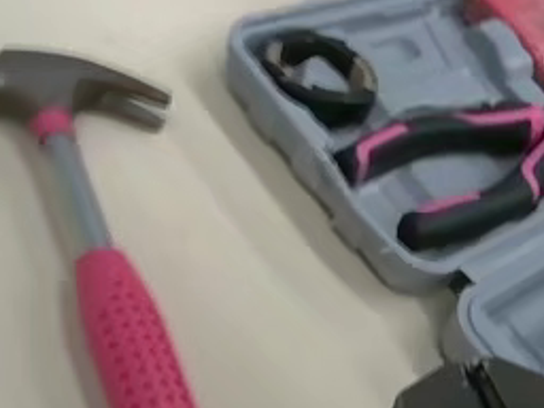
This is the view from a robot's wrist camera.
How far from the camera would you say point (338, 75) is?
It's about 29.3 cm away.

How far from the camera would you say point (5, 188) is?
It's about 24.7 cm away.

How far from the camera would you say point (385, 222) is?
It's about 26.3 cm away.

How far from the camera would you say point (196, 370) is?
It's about 22.4 cm away.

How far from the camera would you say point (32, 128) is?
It's about 25.8 cm away.

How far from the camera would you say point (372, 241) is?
It's about 25.8 cm away.

